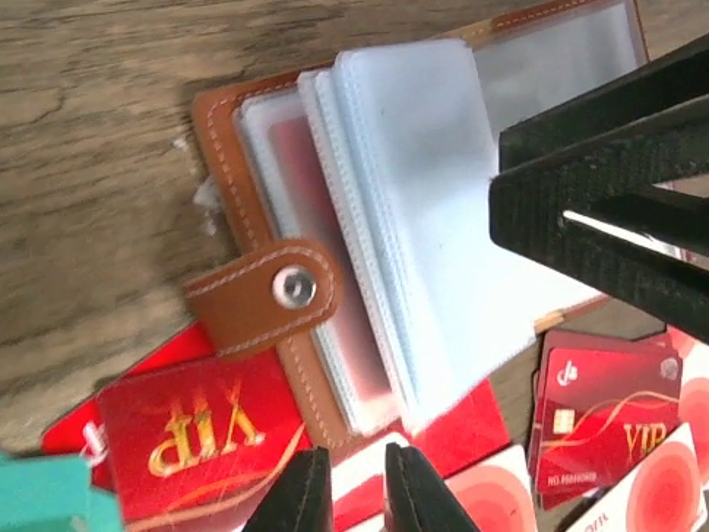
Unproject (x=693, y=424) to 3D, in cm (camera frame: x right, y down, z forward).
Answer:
(15.7, 7.3, 26.1)

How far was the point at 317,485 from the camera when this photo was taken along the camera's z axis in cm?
7.9

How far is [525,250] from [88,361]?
0.338ft

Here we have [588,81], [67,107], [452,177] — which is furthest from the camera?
[588,81]

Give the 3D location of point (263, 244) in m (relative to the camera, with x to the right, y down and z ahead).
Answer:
(-0.024, -0.006, 0.150)

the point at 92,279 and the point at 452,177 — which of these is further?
the point at 452,177

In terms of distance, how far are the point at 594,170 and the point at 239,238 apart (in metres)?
0.087

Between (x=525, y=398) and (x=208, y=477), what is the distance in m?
0.117

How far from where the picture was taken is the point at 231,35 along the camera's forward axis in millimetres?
149

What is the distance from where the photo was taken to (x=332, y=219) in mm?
154

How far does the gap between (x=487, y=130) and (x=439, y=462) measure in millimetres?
106

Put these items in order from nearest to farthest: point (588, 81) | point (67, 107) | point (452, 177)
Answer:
point (67, 107) < point (452, 177) < point (588, 81)

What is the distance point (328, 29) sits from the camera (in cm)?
16.3

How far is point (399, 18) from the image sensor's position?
0.576 feet

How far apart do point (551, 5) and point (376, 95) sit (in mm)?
109

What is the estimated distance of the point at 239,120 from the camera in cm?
14.7

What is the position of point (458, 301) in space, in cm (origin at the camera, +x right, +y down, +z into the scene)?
(2.8, 1.0, 15.6)

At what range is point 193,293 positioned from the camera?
13.4 centimetres

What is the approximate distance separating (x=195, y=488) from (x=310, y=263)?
0.220ft

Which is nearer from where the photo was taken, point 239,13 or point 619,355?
point 239,13

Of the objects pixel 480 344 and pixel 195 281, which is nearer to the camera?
pixel 195 281

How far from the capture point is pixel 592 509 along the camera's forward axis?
0.223 metres

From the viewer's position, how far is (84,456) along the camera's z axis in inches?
5.20
